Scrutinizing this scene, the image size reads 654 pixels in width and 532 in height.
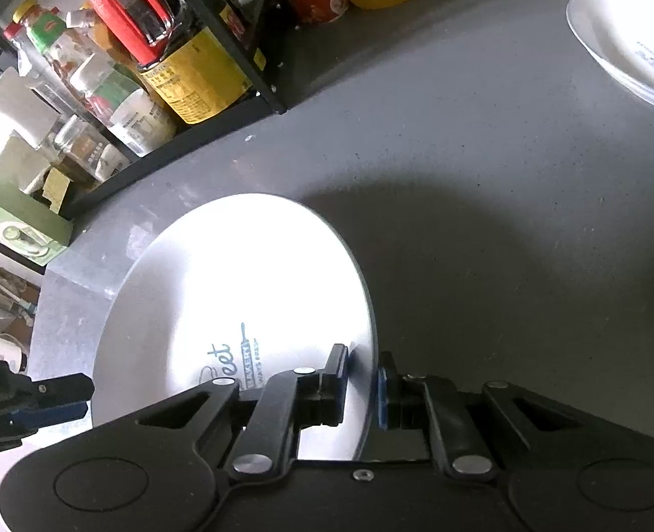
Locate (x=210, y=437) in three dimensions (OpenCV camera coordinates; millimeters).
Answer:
(-25, 35, 68)

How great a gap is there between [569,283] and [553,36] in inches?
8.55

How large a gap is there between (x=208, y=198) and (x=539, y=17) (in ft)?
1.096

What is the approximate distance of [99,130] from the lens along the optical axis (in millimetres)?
343

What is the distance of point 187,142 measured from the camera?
327 mm

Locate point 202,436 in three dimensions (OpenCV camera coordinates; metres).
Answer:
(-0.025, 0.033, 0.065)

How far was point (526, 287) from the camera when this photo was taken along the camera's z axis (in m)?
0.168

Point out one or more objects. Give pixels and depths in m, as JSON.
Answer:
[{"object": "stacked plates", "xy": [252, 277], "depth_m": 0.205}]

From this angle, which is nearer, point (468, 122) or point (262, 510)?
point (262, 510)

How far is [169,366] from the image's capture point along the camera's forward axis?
215 millimetres

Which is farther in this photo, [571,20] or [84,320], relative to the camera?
[84,320]

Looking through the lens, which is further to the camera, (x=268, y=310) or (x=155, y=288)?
(x=155, y=288)

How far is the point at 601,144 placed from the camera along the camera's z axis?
6.83 inches

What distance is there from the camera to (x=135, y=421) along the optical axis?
6.6cm

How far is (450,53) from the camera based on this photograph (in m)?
0.253

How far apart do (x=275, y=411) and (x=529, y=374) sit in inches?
5.21

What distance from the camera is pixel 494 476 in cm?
4.9

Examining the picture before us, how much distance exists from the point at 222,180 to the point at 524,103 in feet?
0.795
